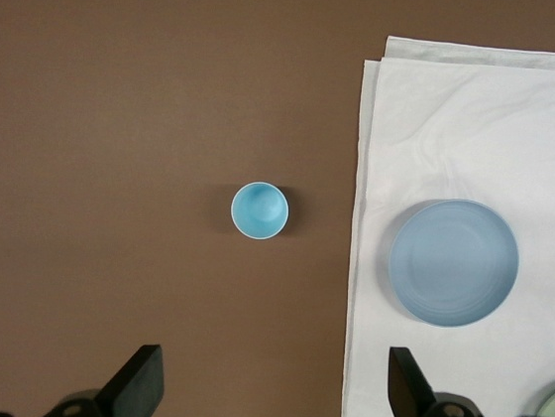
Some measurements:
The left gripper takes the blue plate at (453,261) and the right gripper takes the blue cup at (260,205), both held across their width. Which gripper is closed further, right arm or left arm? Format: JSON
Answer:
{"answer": "right arm"}
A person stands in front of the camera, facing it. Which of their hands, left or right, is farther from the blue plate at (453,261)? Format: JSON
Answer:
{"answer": "right"}
